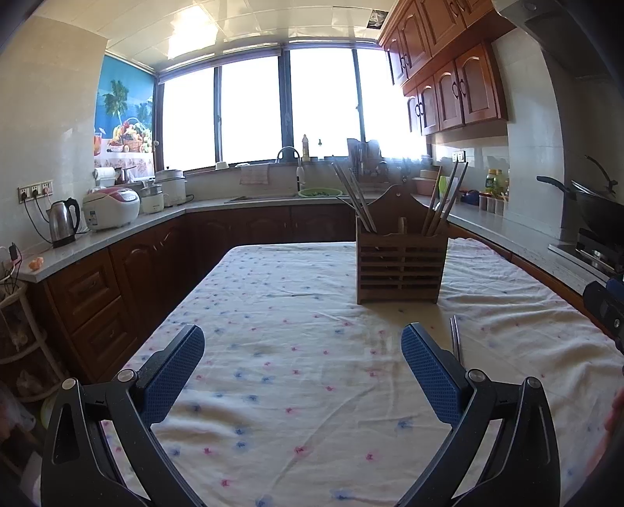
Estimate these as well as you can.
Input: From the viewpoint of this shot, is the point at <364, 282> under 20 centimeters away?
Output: no
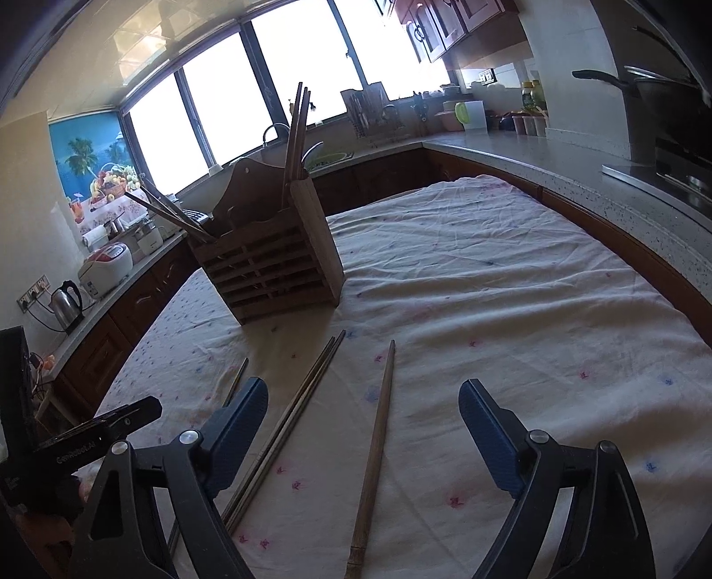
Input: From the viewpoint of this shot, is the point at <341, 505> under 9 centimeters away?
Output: no
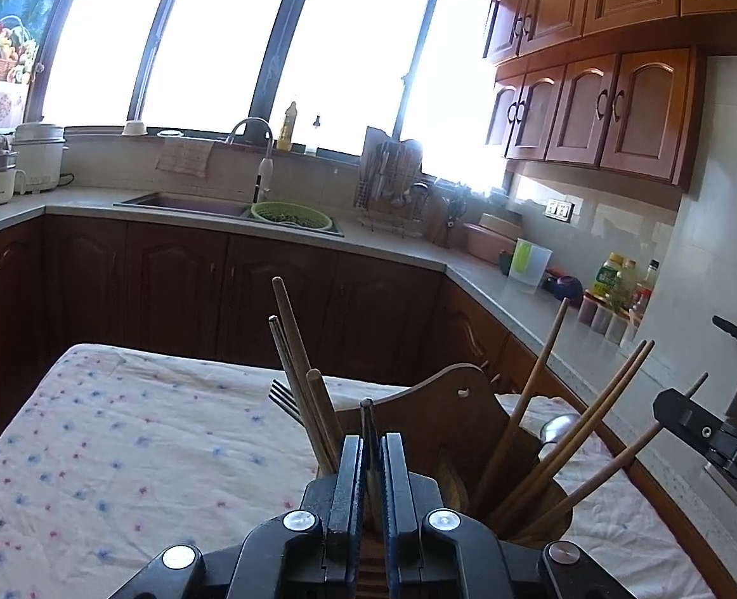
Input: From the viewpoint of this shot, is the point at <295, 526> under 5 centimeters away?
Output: no
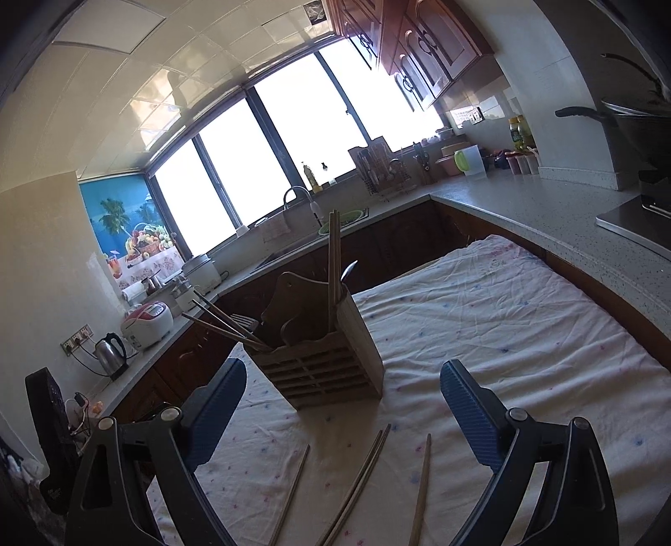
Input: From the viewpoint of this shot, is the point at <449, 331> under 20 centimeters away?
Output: no
